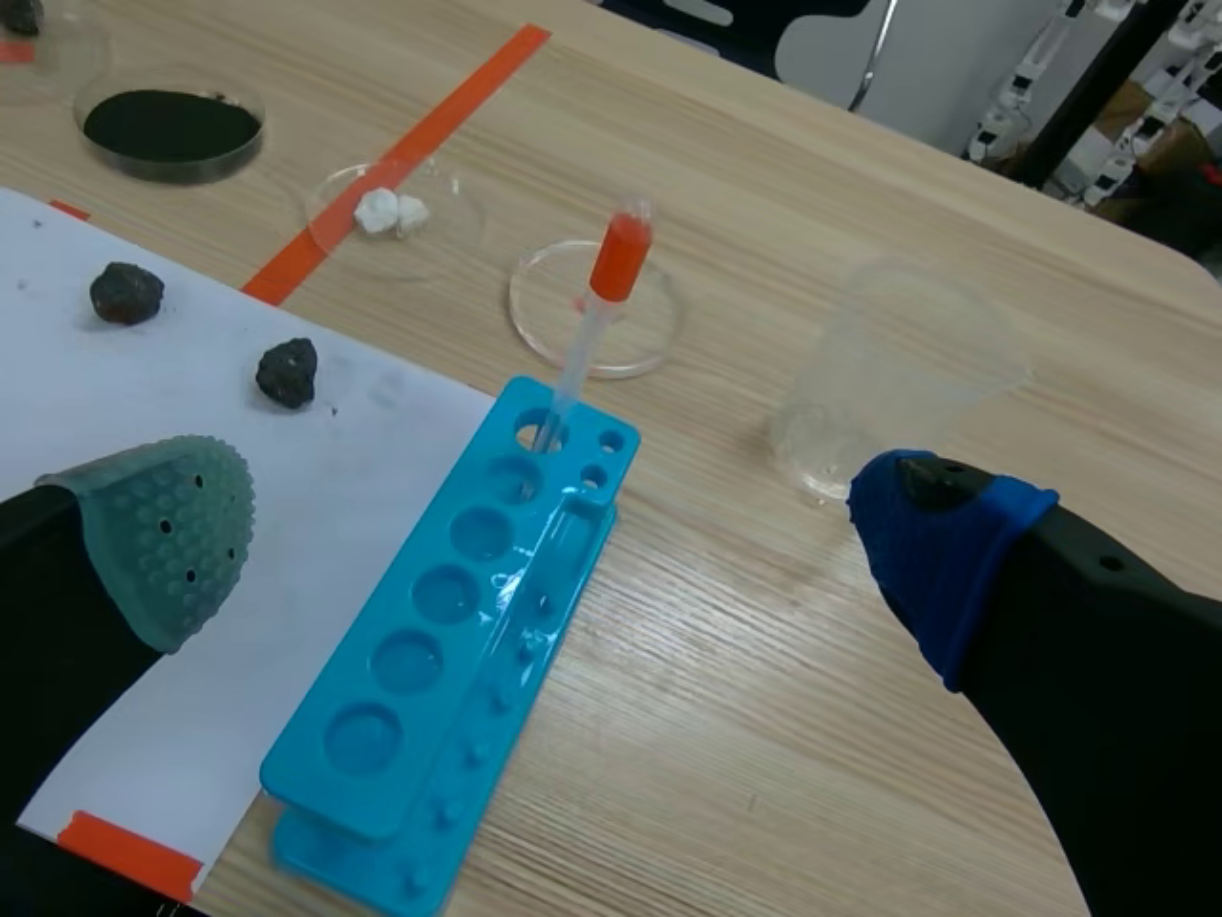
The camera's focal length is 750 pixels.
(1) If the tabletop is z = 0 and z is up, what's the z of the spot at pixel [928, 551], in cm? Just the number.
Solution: 20.2
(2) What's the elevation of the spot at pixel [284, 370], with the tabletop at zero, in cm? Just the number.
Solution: 1.7
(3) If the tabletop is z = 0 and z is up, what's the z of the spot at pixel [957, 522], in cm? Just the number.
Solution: 20.9
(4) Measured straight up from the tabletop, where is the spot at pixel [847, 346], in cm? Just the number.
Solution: 8.2
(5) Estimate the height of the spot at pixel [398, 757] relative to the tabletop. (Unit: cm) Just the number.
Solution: 7.5
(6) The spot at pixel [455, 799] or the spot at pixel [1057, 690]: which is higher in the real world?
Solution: spot at pixel [1057, 690]
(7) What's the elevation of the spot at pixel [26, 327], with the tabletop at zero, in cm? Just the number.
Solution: 0.0
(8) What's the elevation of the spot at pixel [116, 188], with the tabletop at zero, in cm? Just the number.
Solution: 0.0
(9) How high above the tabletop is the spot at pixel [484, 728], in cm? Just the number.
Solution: 1.5
